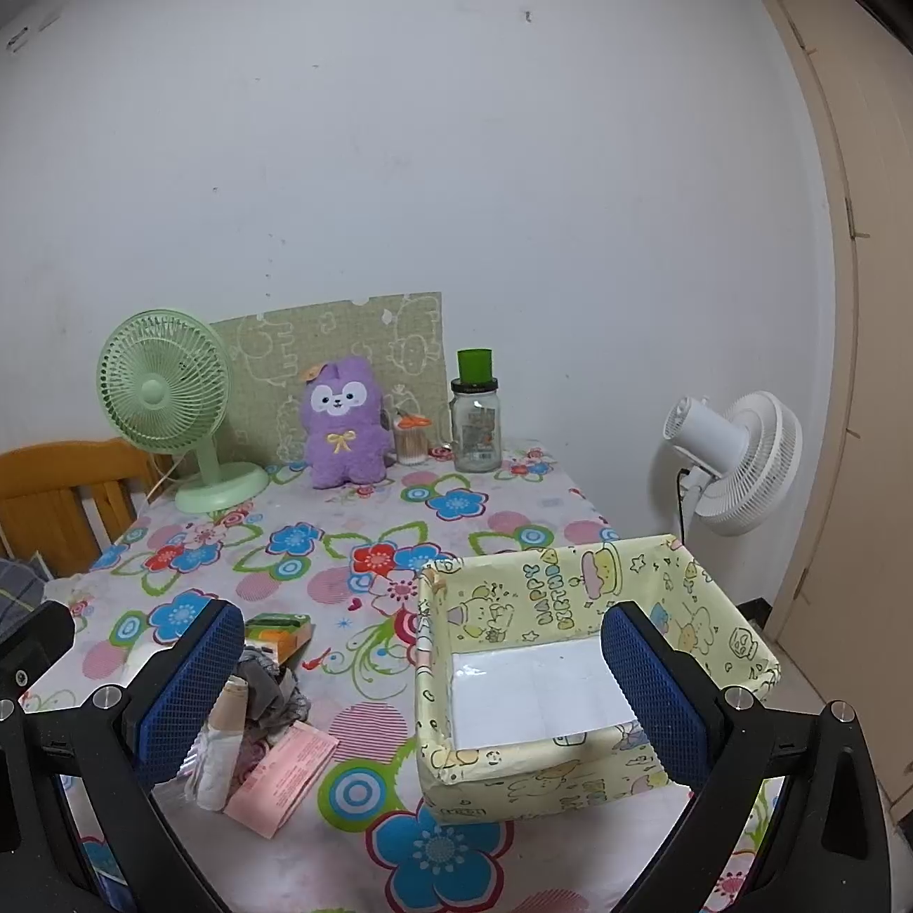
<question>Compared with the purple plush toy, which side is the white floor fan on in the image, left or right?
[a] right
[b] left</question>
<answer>a</answer>
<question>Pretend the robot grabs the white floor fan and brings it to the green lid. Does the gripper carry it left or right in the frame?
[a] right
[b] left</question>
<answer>b</answer>
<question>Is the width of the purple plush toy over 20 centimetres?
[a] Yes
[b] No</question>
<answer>b</answer>
